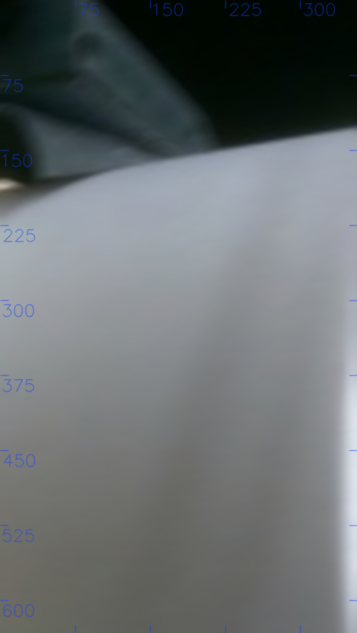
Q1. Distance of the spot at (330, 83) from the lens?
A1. Along the camera's viewing axis, the spot at (330, 83) is 1076 millimeters out.

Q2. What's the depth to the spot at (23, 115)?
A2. From the look of it, the spot at (23, 115) is 72 millimeters from the camera.

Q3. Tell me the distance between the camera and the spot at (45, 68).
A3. From where the picture was taken, the spot at (45, 68) is about 69 millimeters away.

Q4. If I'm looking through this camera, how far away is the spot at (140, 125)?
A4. The depth of the spot at (140, 125) is 79 millimeters.

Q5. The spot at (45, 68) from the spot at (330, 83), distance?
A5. As the crow flies, the spot at (45, 68) to the spot at (330, 83) is 1087 millimeters.

